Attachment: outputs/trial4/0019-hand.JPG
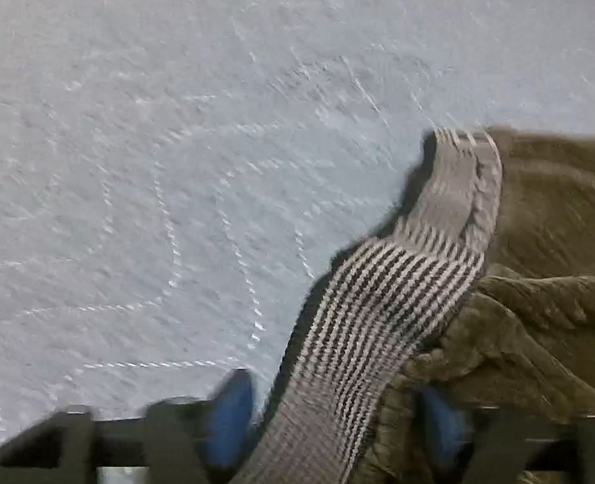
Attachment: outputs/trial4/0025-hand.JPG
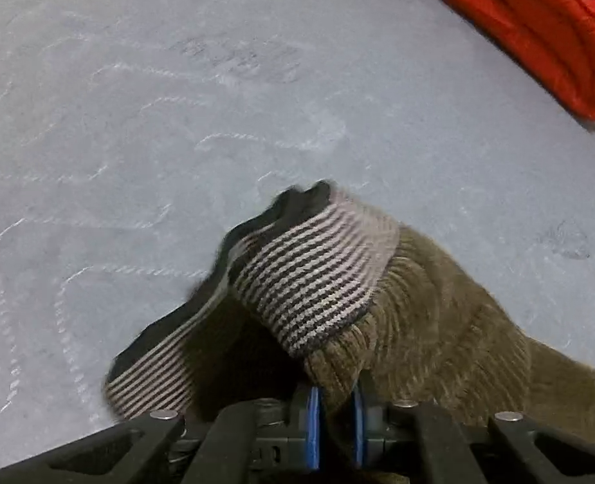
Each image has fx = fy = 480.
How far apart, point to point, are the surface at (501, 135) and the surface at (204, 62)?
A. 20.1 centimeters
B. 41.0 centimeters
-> B.
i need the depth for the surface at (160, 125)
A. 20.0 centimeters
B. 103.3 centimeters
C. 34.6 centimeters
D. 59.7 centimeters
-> C.
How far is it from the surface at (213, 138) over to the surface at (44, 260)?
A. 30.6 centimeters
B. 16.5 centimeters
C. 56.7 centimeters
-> B.
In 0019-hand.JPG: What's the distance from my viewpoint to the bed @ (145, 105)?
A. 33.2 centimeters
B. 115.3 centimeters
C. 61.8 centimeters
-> A.
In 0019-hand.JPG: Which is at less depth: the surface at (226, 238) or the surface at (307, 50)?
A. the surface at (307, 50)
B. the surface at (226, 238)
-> B.
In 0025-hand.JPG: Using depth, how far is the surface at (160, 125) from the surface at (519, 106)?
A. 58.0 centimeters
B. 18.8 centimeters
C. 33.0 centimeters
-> A.
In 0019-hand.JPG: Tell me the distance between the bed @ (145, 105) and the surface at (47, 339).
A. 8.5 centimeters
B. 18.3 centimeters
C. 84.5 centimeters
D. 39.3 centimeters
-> B.
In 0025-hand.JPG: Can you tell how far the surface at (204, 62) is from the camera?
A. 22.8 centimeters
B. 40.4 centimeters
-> B.
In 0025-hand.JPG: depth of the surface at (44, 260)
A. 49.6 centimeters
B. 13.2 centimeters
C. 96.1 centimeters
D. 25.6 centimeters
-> D.
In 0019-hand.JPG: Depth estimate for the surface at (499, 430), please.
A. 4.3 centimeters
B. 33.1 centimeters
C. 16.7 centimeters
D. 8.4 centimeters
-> D.
